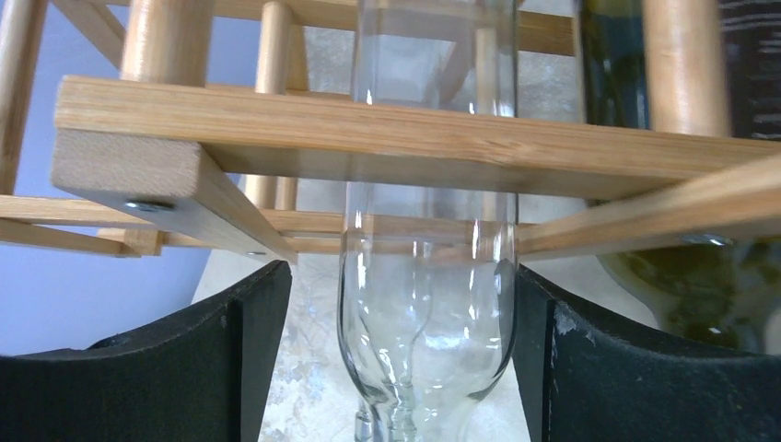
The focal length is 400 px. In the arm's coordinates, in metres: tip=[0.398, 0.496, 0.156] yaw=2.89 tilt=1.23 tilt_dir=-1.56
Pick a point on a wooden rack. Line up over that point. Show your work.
Wooden rack: at (158, 129)
Spot straight below the gripper: (393, 268)
Gap right in the image ≈ 0.032 m (as if seen from straight overhead; perspective puts the point's pixel left of the landing spot)
Gap up in the image ≈ 0.005 m
Image right, in the arm's axes = (cos(yaw), sin(yaw)) = (cos(2.89), sin(2.89)) = (-0.969, 0.249)
Image up, in the arm's axes = (-sin(yaw), cos(yaw)) = (-0.249, -0.969)
Move = gap right × image right + gap up × image up = 0.032 × (-0.969, 0.249) + 0.005 × (-0.249, -0.969) = (-0.032, 0.003) m
New position = tip + move = (0.398, 0.496) + (-0.032, 0.003) = (0.366, 0.499) m
Length of the move = √((-0.032)² + 0.003²) = 0.032 m
Lined up before the move (within 0.02 m)? 0.032 ≥ 0.02, so no
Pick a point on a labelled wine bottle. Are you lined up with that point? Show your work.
Labelled wine bottle: at (706, 284)
Spot straight below the gripper: (393, 268)
Gap right in the image ≈ 0.094 m
Gap up in the image ≈ -0.009 m
Image right, in the arm's axes = (cos(yaw), sin(yaw)) = (cos(2.89), sin(2.89)) = (-0.969, 0.249)
Image up, in the arm's axes = (-sin(yaw), cos(yaw)) = (-0.249, -0.969)
Move = gap right × image right + gap up × image up = 0.094 × (-0.969, 0.249) + (-0.009) × (-0.249, -0.969) = (-0.089, 0.032) m
New position = tip + move = (0.398, 0.496) + (-0.089, 0.032) = (0.309, 0.528) m
Length of the move = √((-0.089)² + 0.032²) = 0.095 m
Lined up (within 0.02 m)? 0.095 ≥ 0.02, so no
